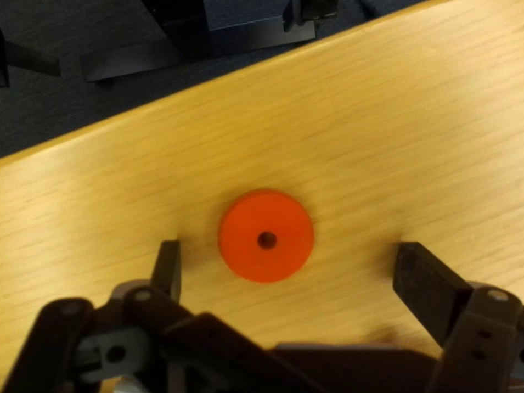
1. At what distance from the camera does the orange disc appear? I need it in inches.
That's 6.2 inches.
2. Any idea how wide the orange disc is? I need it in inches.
It measures about 1.4 inches.
